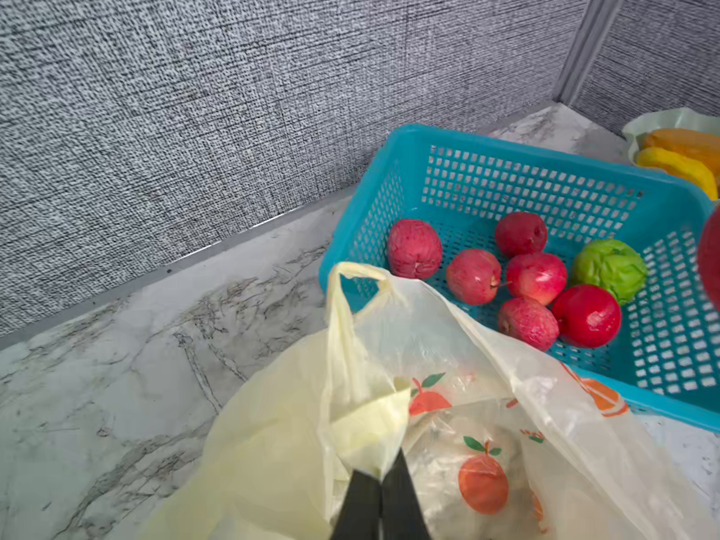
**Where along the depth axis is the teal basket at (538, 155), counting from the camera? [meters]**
0.356 m.

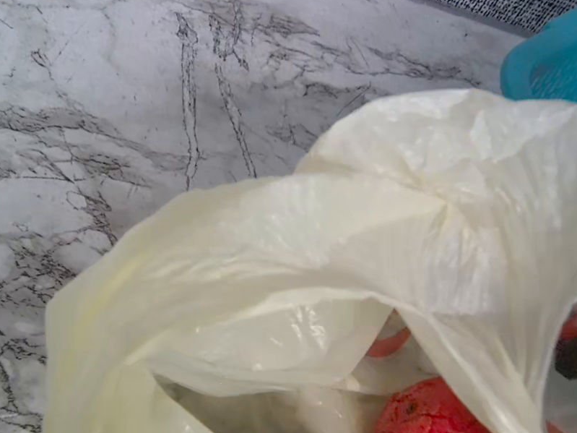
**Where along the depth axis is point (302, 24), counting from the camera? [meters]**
0.386 m.

